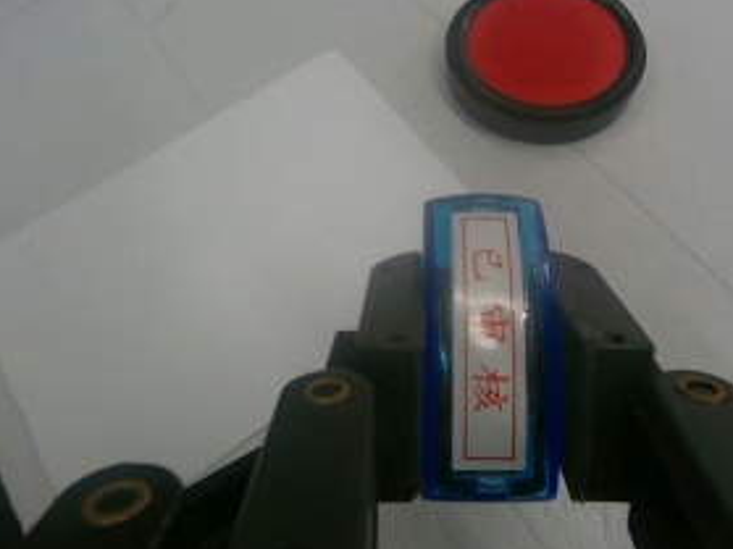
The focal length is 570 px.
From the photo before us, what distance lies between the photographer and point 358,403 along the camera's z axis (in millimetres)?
68

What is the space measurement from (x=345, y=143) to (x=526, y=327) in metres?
0.132

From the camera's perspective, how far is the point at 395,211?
0.616ft

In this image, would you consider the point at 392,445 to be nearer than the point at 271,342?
Yes

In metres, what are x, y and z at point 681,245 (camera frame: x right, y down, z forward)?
(0.099, -0.009, 0.169)

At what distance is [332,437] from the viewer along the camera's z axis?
0.205ft

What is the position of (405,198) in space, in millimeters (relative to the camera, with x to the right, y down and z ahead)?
(14, -25, 189)

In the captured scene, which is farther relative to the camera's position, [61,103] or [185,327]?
[61,103]

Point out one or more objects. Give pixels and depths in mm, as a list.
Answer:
- blue stamp [489,348]: 84 mm

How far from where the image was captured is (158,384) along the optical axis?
17.6 centimetres

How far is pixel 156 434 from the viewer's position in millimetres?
170

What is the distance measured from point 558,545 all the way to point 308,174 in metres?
0.136

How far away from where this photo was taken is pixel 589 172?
0.602ft

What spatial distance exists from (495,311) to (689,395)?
0.029m

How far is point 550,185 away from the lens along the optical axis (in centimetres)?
18.4

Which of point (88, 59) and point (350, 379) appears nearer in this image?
point (350, 379)

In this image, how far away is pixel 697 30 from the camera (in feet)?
0.660

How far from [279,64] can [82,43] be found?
8.1 centimetres
